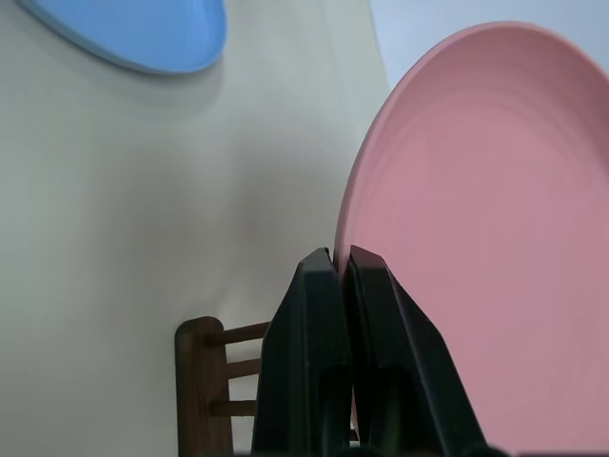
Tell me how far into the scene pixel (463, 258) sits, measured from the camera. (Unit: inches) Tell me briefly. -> The z-distance from the camera to pixel (463, 258) is 5.4 inches.
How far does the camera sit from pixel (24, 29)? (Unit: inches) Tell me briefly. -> Pixel (24, 29) appears at a camera distance of 7.8 inches.
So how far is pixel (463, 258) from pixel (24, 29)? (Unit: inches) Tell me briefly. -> The 3D distance between pixel (463, 258) and pixel (24, 29) comes to 9.7 inches.
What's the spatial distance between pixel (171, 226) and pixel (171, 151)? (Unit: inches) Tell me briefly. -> The distance from pixel (171, 226) to pixel (171, 151) is 2.1 inches.
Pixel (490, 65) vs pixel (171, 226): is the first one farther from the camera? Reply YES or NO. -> NO.
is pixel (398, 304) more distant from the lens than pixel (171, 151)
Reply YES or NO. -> NO.
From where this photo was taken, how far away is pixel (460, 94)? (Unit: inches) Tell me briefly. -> The depth of pixel (460, 94) is 5.2 inches.
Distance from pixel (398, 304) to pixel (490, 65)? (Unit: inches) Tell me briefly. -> The segment joining pixel (490, 65) and pixel (398, 304) has a length of 4.2 inches.
